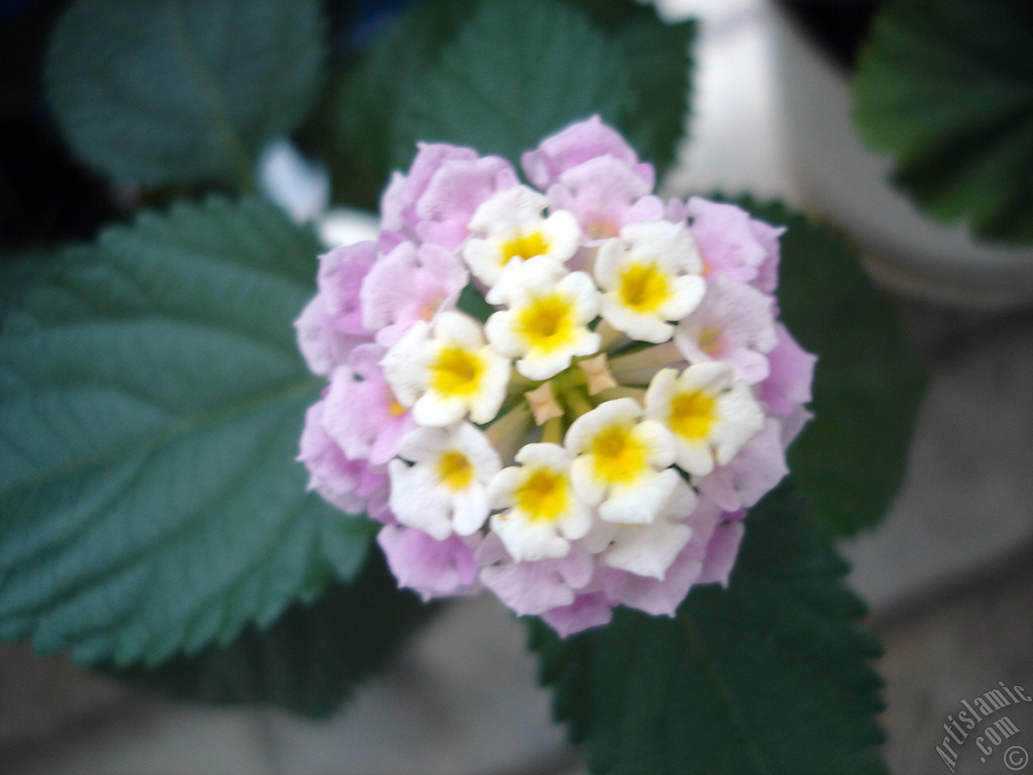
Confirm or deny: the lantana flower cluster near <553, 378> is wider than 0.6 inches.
Yes

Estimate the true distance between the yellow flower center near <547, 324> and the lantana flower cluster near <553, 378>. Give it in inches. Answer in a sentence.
Going straight from the yellow flower center near <547, 324> to the lantana flower cluster near <553, 378> covers 0.2 inches.

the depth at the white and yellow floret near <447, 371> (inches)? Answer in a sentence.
The picture puts the white and yellow floret near <447, 371> at a depth of 2.7 inches.

